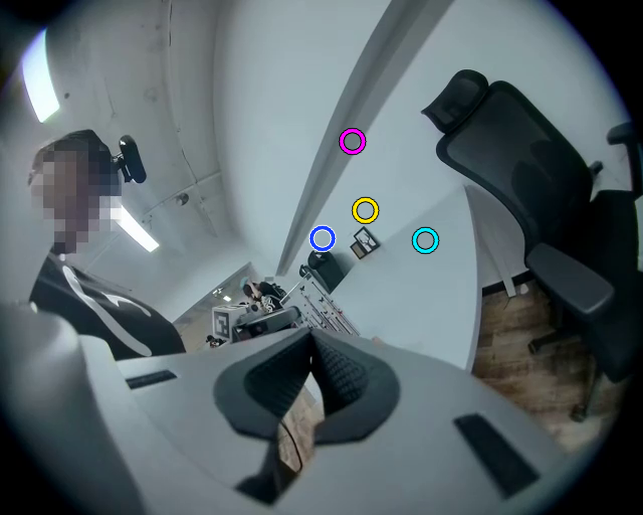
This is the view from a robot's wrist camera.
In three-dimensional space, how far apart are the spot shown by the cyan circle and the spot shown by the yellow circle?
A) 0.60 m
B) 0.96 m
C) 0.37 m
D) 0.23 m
A

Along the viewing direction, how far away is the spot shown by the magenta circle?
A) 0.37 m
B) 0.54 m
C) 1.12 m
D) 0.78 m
D

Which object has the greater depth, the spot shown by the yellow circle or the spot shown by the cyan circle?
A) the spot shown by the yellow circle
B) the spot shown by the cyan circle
A

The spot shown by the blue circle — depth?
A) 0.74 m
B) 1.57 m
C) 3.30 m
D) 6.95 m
B

